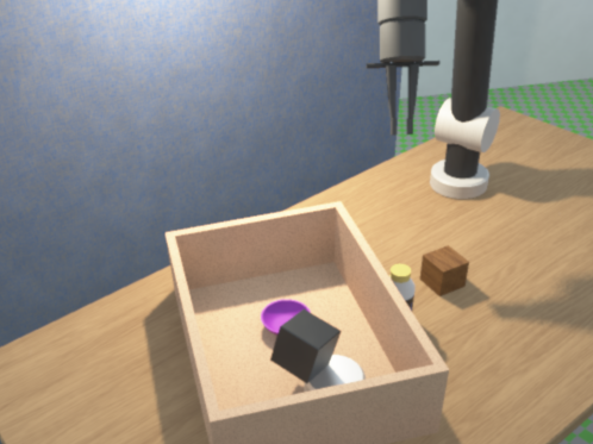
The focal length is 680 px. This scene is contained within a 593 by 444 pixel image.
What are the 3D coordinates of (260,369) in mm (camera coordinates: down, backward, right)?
(221, -1008, -54)

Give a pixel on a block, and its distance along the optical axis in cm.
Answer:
[444, 270], 111.8 cm

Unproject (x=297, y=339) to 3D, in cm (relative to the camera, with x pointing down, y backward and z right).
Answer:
(15.7, -90.6, 0.1)

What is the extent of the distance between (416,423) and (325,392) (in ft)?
0.497

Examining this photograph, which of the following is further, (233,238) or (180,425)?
(233,238)

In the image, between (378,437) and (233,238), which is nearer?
(378,437)

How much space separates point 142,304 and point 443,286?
0.501 m

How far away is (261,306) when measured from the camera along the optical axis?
112.4 cm

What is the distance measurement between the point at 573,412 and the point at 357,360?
29.6 cm

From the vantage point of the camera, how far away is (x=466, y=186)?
4.478ft

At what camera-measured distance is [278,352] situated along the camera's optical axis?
3.052 ft

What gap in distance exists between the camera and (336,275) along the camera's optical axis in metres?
1.189

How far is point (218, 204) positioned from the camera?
1694 millimetres

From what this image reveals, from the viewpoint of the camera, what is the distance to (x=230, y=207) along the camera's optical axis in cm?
172.7

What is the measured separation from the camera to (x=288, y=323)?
92.4cm

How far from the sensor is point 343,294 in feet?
3.764

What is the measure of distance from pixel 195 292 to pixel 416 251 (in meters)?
0.402
